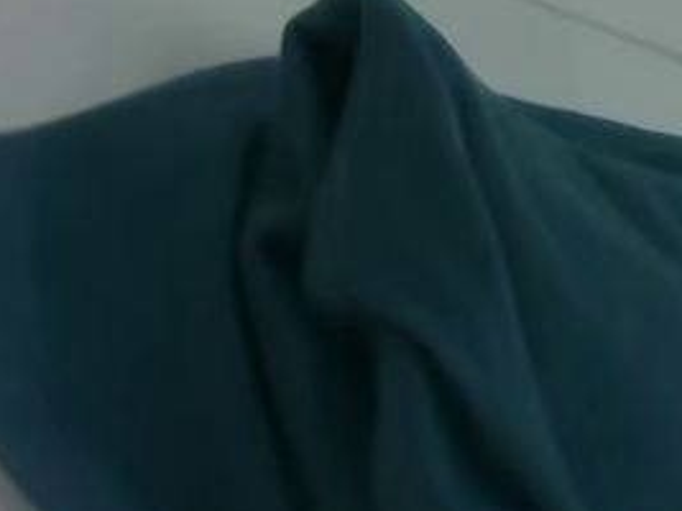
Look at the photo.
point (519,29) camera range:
330 millimeters
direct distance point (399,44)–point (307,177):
27 millimeters
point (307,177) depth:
251 millimeters
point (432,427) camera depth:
233 millimeters
